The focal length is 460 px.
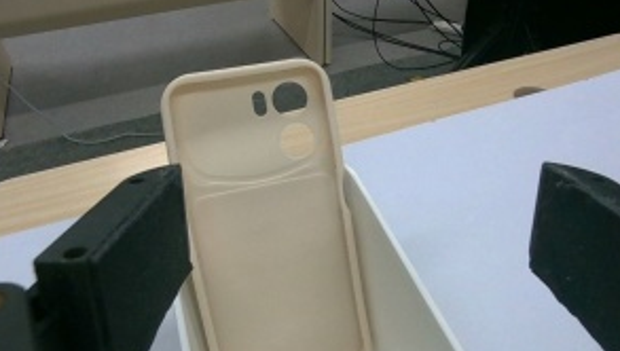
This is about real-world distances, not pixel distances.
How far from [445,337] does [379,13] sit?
6.760ft

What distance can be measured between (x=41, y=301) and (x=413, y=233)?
0.952ft

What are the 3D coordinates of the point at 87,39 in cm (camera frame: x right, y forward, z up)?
(-103.3, 213.3, 63.6)

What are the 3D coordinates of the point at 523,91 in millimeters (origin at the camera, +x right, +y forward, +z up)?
(242, 507, 95)

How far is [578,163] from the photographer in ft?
1.268

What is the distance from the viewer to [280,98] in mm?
241

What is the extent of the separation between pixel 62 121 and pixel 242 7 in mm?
1117

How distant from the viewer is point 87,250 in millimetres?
67

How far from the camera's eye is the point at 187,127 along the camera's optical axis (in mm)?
225

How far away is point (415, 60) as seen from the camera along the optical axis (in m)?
1.853

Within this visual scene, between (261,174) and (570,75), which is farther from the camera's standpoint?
(570,75)

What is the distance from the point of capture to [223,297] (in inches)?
9.18

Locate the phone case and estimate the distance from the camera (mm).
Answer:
(267, 242), 236 mm

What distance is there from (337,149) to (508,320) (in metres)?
0.157

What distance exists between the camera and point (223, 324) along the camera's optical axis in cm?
23.4

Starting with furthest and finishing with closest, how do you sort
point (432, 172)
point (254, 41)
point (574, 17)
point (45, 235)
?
point (254, 41), point (574, 17), point (432, 172), point (45, 235)

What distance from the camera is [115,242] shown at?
0.233ft

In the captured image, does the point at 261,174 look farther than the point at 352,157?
No
